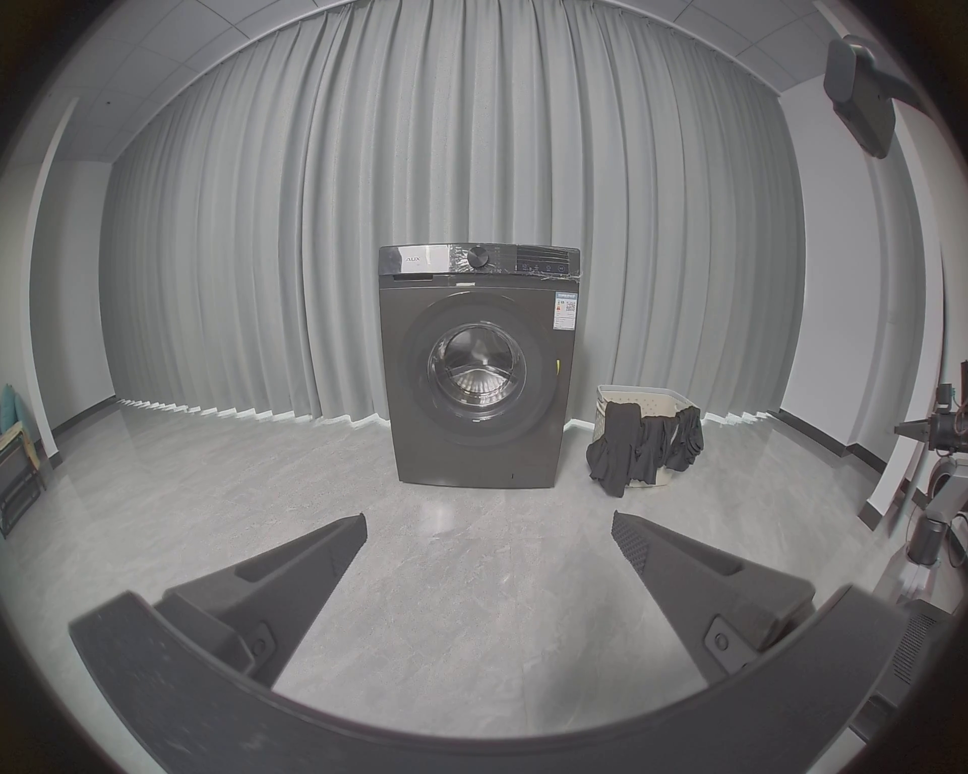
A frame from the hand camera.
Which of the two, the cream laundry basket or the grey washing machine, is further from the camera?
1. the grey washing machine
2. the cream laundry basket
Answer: 2.
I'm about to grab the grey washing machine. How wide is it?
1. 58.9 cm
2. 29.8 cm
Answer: 1.
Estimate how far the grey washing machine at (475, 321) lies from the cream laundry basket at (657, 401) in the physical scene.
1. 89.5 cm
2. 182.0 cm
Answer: 1.
